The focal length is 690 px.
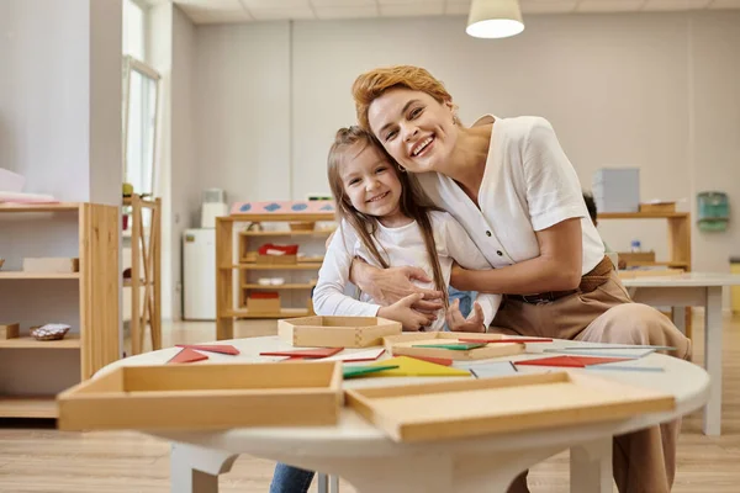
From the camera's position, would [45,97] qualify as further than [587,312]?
Yes

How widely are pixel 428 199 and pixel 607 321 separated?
51 cm

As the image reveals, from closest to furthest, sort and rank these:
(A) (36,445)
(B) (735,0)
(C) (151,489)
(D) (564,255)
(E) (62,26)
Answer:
(D) (564,255) < (C) (151,489) < (A) (36,445) < (E) (62,26) < (B) (735,0)

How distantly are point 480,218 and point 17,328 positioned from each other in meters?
2.43

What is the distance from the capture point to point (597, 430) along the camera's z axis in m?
0.67

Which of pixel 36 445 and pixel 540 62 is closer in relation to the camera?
pixel 36 445

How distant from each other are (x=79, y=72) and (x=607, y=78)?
590 centimetres

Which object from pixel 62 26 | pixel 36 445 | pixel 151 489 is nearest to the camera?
pixel 151 489

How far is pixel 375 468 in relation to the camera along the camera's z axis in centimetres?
66

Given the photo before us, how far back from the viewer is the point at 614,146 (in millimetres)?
7484

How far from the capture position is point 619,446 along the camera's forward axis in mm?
1174

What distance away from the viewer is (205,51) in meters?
7.79

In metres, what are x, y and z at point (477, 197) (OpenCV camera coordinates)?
(0.24, -0.11, 1.57)

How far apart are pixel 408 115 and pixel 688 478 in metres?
1.56

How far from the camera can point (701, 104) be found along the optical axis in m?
7.42

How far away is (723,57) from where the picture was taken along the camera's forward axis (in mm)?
7414

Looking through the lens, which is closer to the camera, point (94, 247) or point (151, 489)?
point (151, 489)

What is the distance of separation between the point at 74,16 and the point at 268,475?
90.0 inches

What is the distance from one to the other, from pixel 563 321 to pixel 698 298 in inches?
59.5

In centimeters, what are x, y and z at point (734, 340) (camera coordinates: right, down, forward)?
(282, 73, 536)

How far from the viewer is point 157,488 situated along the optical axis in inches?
85.0

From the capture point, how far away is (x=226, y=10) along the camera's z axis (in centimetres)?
734

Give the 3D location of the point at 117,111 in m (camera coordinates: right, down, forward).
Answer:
(-1.28, -0.68, 3.50)
